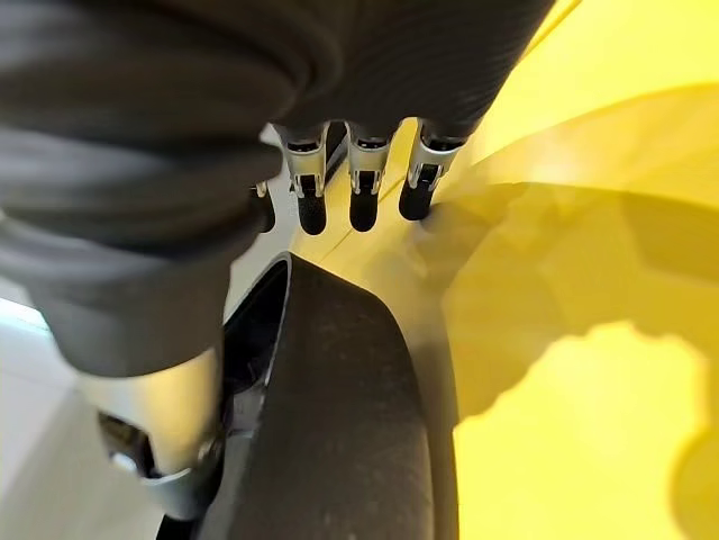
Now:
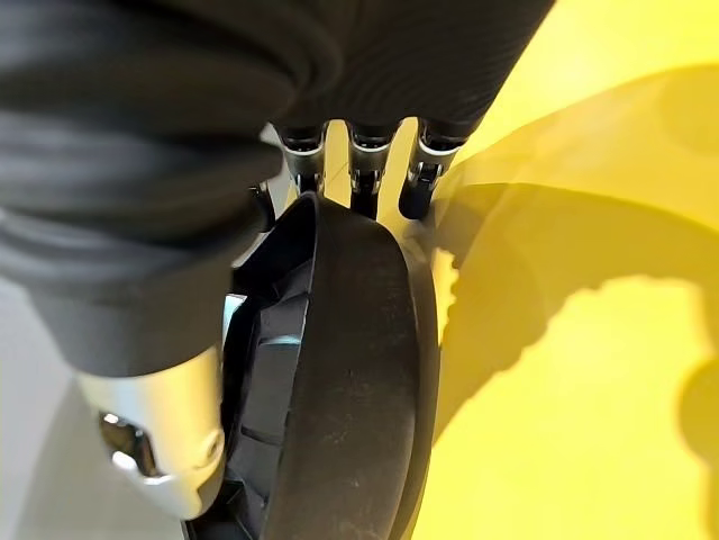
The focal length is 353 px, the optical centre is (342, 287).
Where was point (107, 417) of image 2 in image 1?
on the gripper
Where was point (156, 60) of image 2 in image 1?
on the gripper
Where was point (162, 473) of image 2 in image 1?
on the gripper
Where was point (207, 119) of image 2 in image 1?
on the gripper
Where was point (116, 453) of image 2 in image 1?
on the gripper
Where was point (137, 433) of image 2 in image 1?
on the gripper
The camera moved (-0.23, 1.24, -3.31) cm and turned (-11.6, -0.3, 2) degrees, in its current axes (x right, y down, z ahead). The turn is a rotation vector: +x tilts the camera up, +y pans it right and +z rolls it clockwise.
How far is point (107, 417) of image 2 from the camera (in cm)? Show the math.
In image 1: it moves with the camera, so can't triangulate
Depth ~ 6.2 cm
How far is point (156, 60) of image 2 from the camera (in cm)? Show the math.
In image 1: it moves with the camera, so can't triangulate
Depth ~ 3.6 cm
